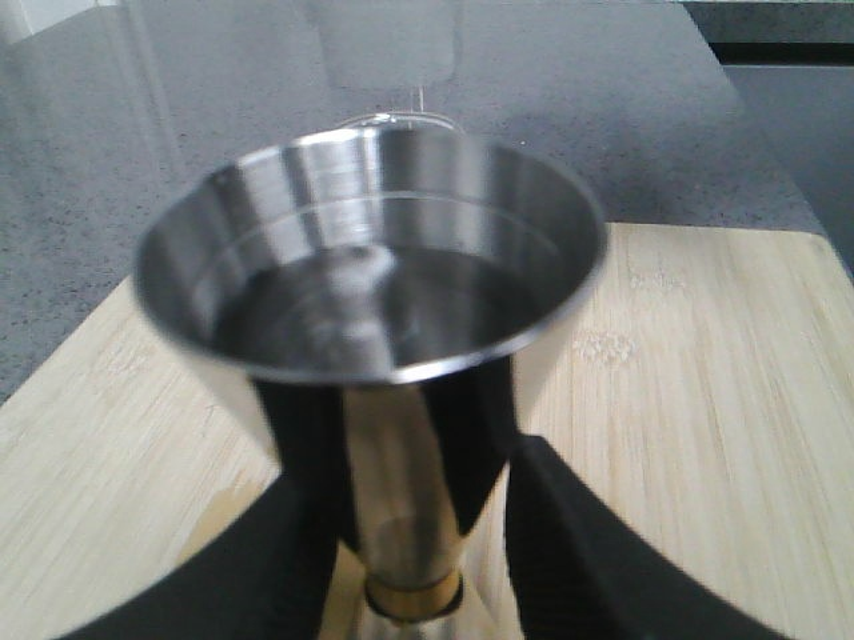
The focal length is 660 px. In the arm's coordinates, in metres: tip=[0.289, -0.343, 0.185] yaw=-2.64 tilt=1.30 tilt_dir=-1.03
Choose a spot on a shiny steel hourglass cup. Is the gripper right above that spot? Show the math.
Shiny steel hourglass cup: pixel (354, 280)
Going straight down, the gripper lands at: (425, 480)
Offset right in the picture ≈ -0.006 m
Offset up in the picture ≈ 0.000 m
Picture right, in the arm's axes = (cos(yaw), sin(yaw)) = (cos(-2.64), sin(-2.64)) = (-0.877, -0.481)
Picture up, in the arm's axes = (-sin(yaw), cos(yaw)) = (0.481, -0.877)
Move = offset right × picture right + offset up × picture up = -0.006 × (-0.877, -0.481) + 0.000 × (0.481, -0.877) = (0.005, 0.003) m
New position = tip + move = (0.289, -0.343) + (0.005, 0.003) = (0.294, -0.340) m
Distance to move = √(0.005² + 0.003²) = 0.006 m
Lined up (within 0.02 m)? 0.006 < 0.02, so yes
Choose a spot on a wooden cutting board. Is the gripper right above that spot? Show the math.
Wooden cutting board: pixel (698, 396)
Going straight down, the gripper lands at: (425, 480)
Offset right in the picture ≈ 0.079 m
Offset up in the picture ≈ 0.069 m
Picture right, in the arm's axes = (cos(yaw), sin(yaw)) = (cos(-2.64), sin(-2.64)) = (-0.877, -0.481)
Picture up, in the arm's axes = (-sin(yaw), cos(yaw)) = (0.481, -0.877)
Move = offset right × picture right + offset up × picture up = 0.079 × (-0.877, -0.481) + 0.069 × (0.481, -0.877) = (-0.036, -0.099) m
New position = tip + move = (0.289, -0.343) + (-0.036, -0.099) = (0.253, -0.442) m
Distance to move = √((-0.036)² + (-0.099)²) = 0.105 m
Lined up (within 0.02 m)? 0.105 ≥ 0.02, so no
